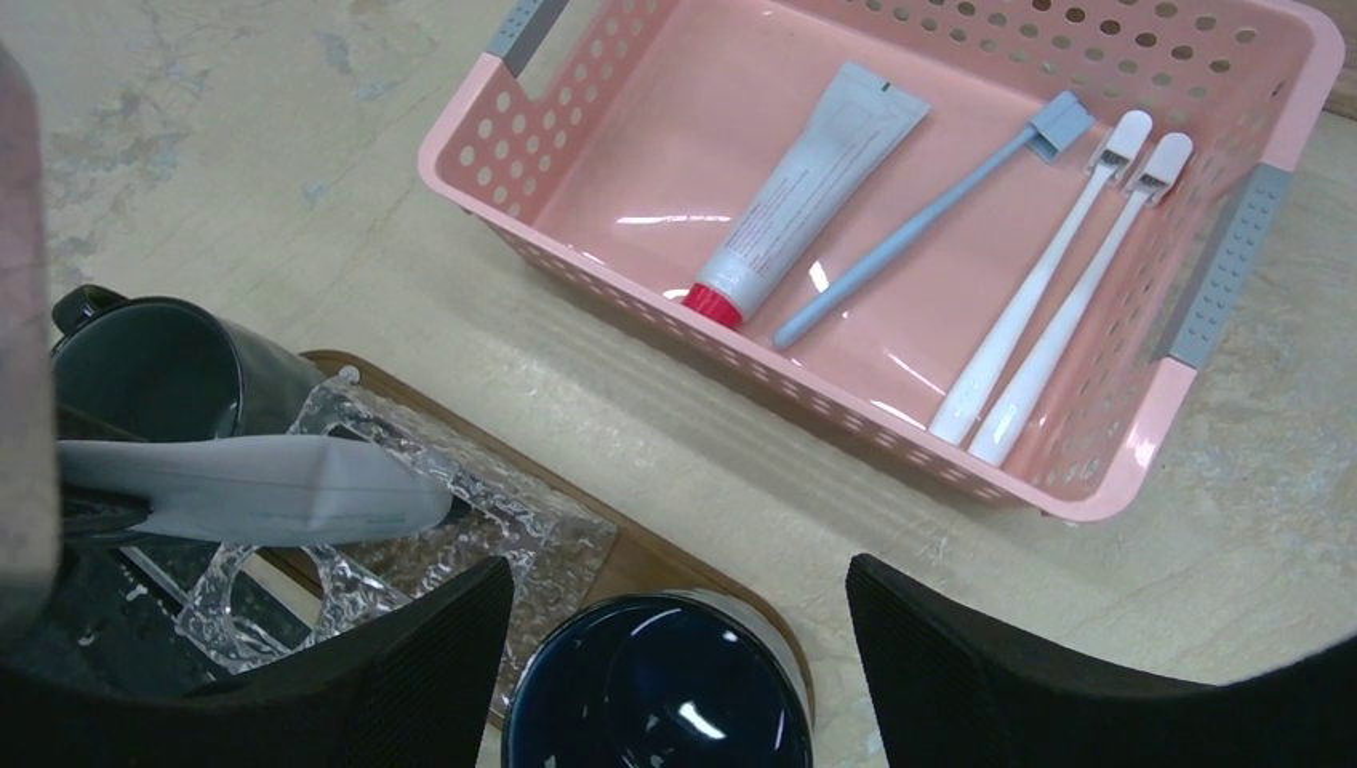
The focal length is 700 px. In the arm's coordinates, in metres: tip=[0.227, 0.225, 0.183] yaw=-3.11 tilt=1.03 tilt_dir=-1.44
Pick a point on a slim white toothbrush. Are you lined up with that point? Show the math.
Slim white toothbrush: at (996, 439)
Going straight down, the gripper lands at: (743, 578)
Error right in the image ≈ 0.111 m
Error up in the image ≈ 0.056 m
Image right, in the arm's axes = (cos(yaw), sin(yaw)) = (cos(-3.11), sin(-3.11)) = (-1.000, -0.032)
Image up, in the arm's axes = (-sin(yaw), cos(yaw)) = (0.032, -1.000)
Move = error right × image right + error up × image up = 0.111 × (-1.000, -0.032) + 0.056 × (0.032, -1.000) = (-0.109, -0.060) m
New position = tip + move = (0.227, 0.225) + (-0.109, -0.060) = (0.118, 0.165) m
Distance to move = √((-0.109)² + (-0.060)²) = 0.124 m
Lined up (within 0.02 m)? 0.124 ≥ 0.02, so no
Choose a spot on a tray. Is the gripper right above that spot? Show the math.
Tray: at (647, 567)
Going straight down, the gripper lands at: (743, 578)
Error right in the image ≈ -0.040 m
Error up in the image ≈ 0.004 m
Image right, in the arm's axes = (cos(yaw), sin(yaw)) = (cos(-3.11), sin(-3.11)) = (-1.000, -0.032)
Image up, in the arm's axes = (-sin(yaw), cos(yaw)) = (0.032, -1.000)
Move = error right × image right + error up × image up = -0.040 × (-1.000, -0.032) + 0.004 × (0.032, -1.000) = (0.040, -0.003) m
New position = tip + move = (0.227, 0.225) + (0.040, -0.003) = (0.267, 0.222) m
Distance to move = √(0.040² + (-0.003)²) = 0.040 m
Lined up (within 0.02 m)? 0.040 ≥ 0.02, so no
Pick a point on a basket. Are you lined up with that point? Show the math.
Basket: at (610, 172)
Going straight down, the gripper lands at: (743, 578)
Error right in the image ≈ -0.063 m
Error up in the image ≈ 0.207 m
Image right, in the arm's axes = (cos(yaw), sin(yaw)) = (cos(-3.11), sin(-3.11)) = (-1.000, -0.032)
Image up, in the arm's axes = (-sin(yaw), cos(yaw)) = (0.032, -1.000)
Move = error right × image right + error up × image up = -0.063 × (-1.000, -0.032) + 0.207 × (0.032, -1.000) = (0.070, -0.205) m
New position = tip + move = (0.227, 0.225) + (0.070, -0.205) = (0.297, 0.020) m
Distance to move = √(0.070² + (-0.205)²) = 0.217 m
Lined up (within 0.02 m)? 0.217 ≥ 0.02, so no
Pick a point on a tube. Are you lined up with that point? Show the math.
Tube: at (864, 119)
Going straight down, the gripper lands at: (743, 578)
Error right in the image ≈ 0.067 m
Error up in the image ≈ 0.213 m
Image right, in the arm's axes = (cos(yaw), sin(yaw)) = (cos(-3.11), sin(-3.11)) = (-1.000, -0.032)
Image up, in the arm's axes = (-sin(yaw), cos(yaw)) = (0.032, -1.000)
Move = error right × image right + error up × image up = 0.067 × (-1.000, -0.032) + 0.213 × (0.032, -1.000) = (-0.060, -0.215) m
New position = tip + move = (0.227, 0.225) + (-0.060, -0.215) = (0.167, 0.010) m
Distance to move = √((-0.060)² + (-0.215)²) = 0.223 m
Lined up (within 0.02 m)? 0.223 ≥ 0.02, so no
